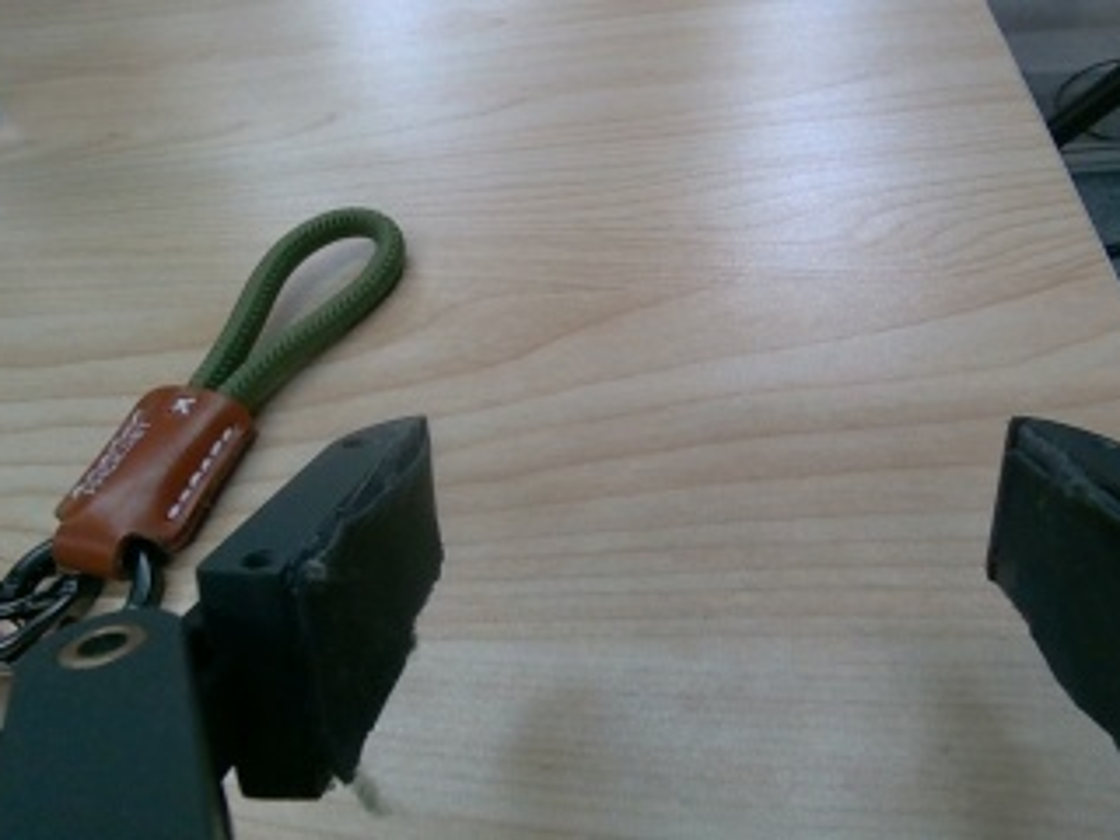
How long is the brown leather tag at (141, 498) at its longest point? Give it in cm. Number only. 4
How far off is the brown leather tag at (141, 498) from whoever took this picture? Give it in cm. Number only. 14
